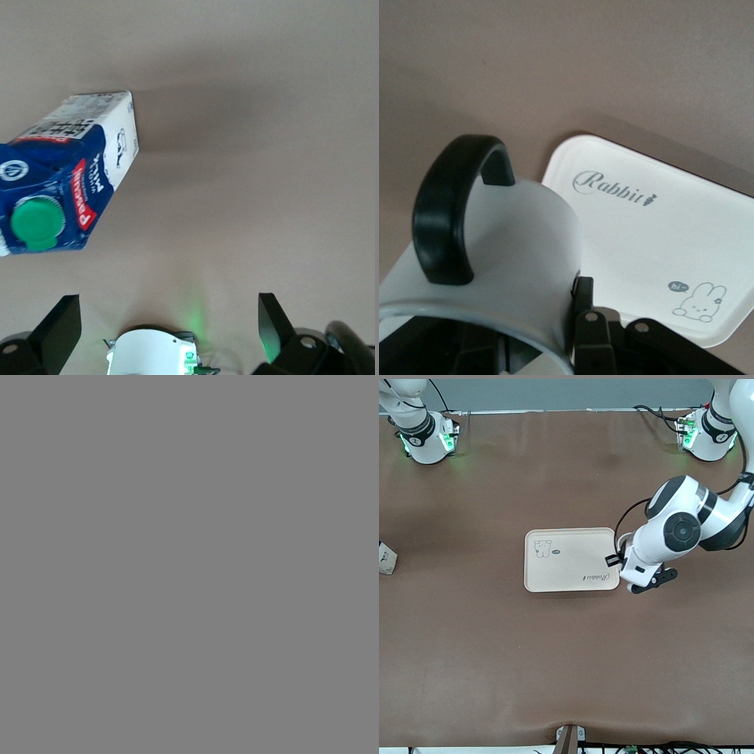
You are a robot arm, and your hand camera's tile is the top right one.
Measured from the camera, the black loop handle located at (x=442, y=222) is 3.6 inches away.
The range from the camera to the point at (x=459, y=313) is 3.9 inches.
Behind the point at (x=484, y=320), at a greater camera distance, sits the point at (x=563, y=314), by 0.8 inches.
